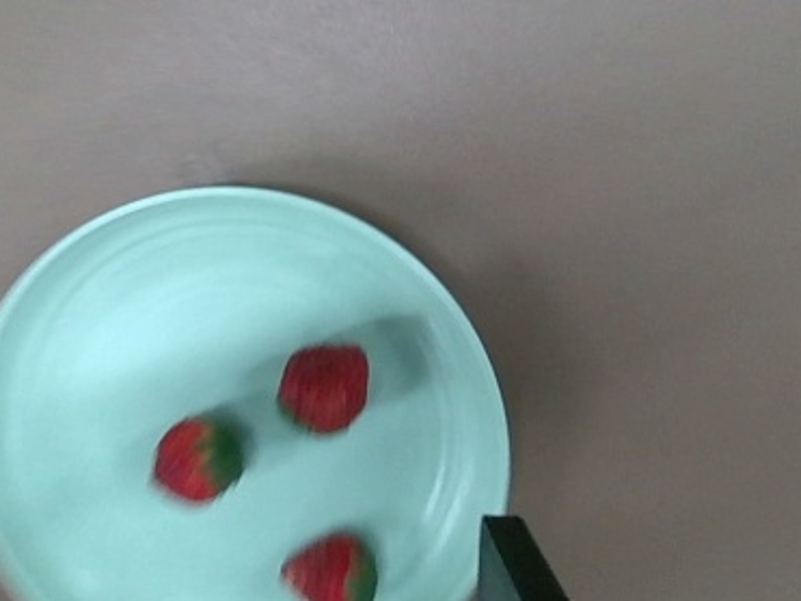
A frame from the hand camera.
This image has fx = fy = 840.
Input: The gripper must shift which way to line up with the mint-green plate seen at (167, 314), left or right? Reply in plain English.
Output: The side of the gripper that the mint-green plate seen at (167, 314) is on is the left.
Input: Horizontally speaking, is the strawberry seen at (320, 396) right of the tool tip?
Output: Yes.
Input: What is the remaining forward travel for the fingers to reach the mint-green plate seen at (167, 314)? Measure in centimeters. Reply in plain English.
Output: The approach-axis offset between the TCP and the mint-green plate seen at (167, 314) is 15.3 centimeters.
